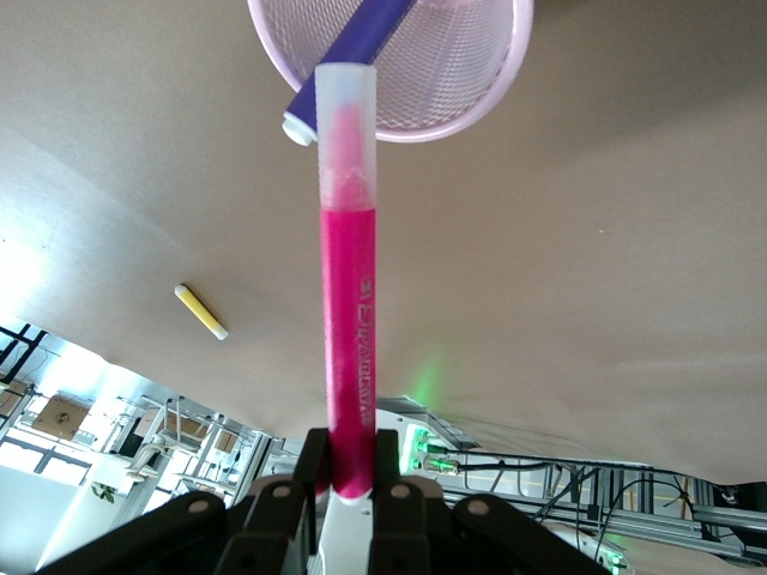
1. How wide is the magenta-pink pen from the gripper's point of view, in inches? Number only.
0.6
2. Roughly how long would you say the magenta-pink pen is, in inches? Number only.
5.0
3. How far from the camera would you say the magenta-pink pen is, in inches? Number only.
4.4
